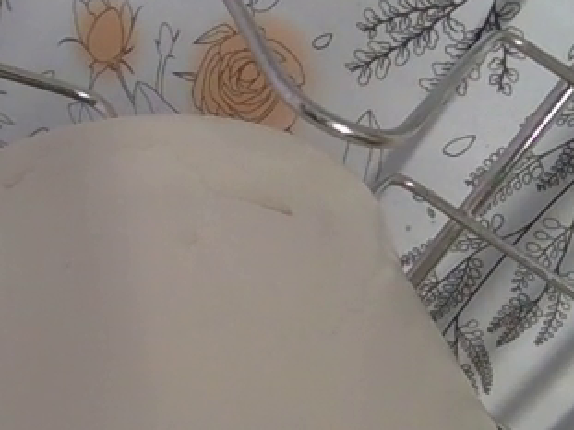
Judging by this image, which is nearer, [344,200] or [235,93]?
[344,200]

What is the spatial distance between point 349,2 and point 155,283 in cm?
10.5

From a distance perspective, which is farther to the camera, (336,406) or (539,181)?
(539,181)

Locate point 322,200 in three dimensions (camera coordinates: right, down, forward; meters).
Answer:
(0.004, -0.002, 0.108)

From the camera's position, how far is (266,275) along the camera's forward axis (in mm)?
93

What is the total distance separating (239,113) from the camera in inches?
7.39

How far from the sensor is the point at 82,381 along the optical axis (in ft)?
0.262

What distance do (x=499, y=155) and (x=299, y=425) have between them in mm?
111

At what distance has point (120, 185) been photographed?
10.0 centimetres

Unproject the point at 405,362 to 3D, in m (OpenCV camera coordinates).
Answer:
(0.013, 0.017, 0.093)

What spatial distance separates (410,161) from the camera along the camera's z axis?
0.590ft

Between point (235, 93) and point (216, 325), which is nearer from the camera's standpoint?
point (216, 325)

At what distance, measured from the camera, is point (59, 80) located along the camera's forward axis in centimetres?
19.8

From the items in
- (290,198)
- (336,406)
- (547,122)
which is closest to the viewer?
(336,406)

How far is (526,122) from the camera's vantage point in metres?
0.172

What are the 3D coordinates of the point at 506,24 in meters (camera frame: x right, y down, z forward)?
(0.044, -0.038, 0.169)

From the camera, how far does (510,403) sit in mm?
186

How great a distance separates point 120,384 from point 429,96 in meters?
0.113

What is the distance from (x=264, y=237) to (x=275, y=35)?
9.4 cm

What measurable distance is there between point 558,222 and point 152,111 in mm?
94

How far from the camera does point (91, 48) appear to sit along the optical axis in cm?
19.4

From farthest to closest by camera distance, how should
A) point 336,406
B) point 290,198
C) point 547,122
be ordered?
1. point 547,122
2. point 290,198
3. point 336,406
